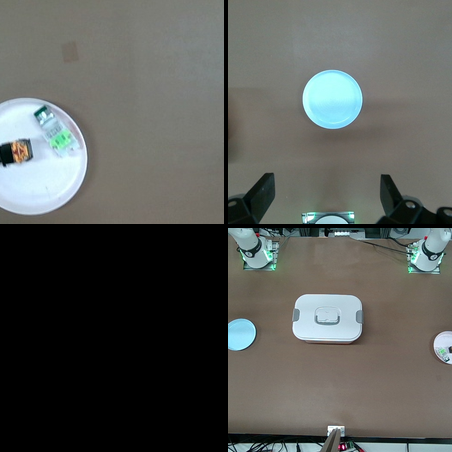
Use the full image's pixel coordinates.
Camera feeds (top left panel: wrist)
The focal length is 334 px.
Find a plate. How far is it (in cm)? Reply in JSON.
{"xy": [30, 193], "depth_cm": 55.2}
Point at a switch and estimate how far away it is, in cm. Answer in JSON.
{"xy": [9, 154], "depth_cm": 51.4}
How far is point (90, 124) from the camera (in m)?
0.54
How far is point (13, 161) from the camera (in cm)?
51.6
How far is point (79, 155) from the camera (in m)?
0.54
